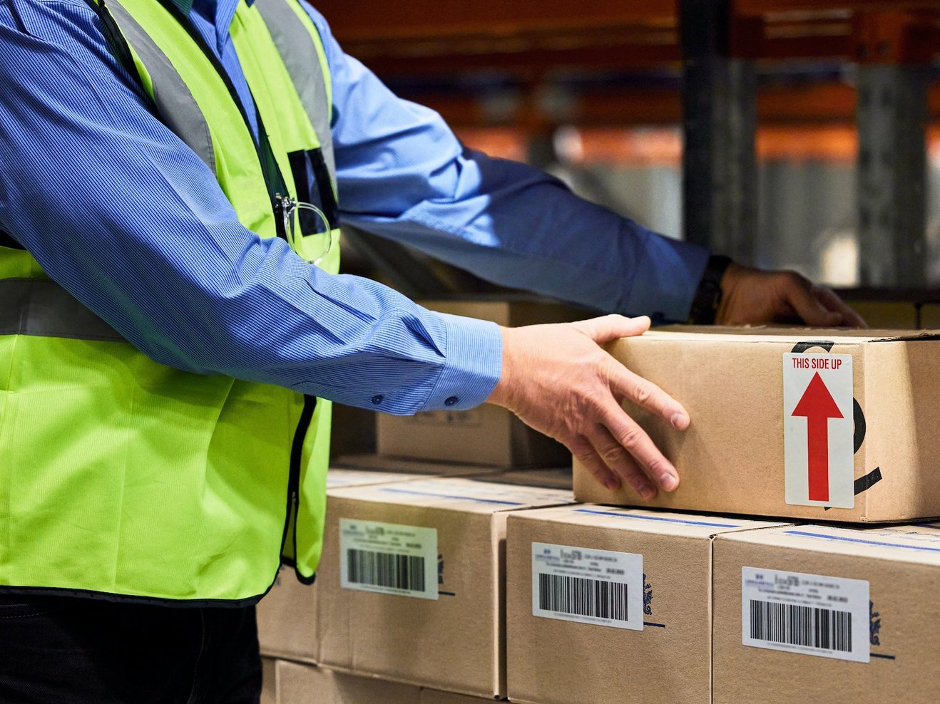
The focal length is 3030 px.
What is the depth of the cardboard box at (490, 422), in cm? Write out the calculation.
Opposite edges: (376, 451), (568, 452)
True size: about 18.0 cm
Size in the image = sqrt((568 - 376)^2 + (452 - 451)^2) = 192 px
Depth = focal length * true size / size in the image = 3030 * 18.0 / 192 = 284.1 cm
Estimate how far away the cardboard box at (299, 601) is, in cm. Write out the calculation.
Opposite edges: (425, 462), (262, 654)
True size: about 22.0 cm
Size in the image = sqrt((425 - 262)^2 + (654 - 462)^2) = 252 px
Depth = focal length * true size / size in the image = 3030 * 22.0 / 252 = 264.5 cm
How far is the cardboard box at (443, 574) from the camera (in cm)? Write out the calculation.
Opposite edges: (328, 503), (572, 503)
True size: about 20.5 cm
Size in the image = 572 - 328 = 244 px
Depth = focal length * true size / size in the image = 3030 * 20.5 / 244 = 254.6 cm
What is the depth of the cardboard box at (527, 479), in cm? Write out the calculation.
Opposite edges: (470, 477), (572, 477)
True size: about 9.3 cm
Size in the image = 572 - 470 = 102 px
Depth = focal length * true size / size in the image = 3030 * 9.3 / 102 = 276.3 cm
